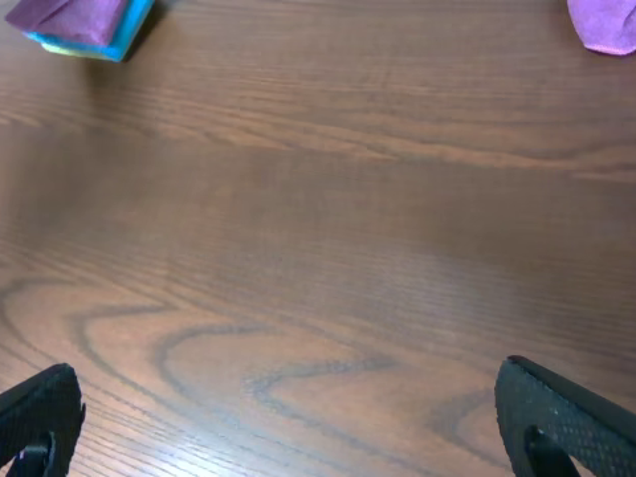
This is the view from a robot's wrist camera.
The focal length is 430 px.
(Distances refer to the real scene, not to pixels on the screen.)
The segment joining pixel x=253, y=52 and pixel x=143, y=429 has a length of 0.415 m.
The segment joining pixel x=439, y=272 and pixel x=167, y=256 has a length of 0.248 m.
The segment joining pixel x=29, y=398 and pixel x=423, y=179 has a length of 0.358 m.
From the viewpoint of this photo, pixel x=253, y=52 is 0.500 m away.
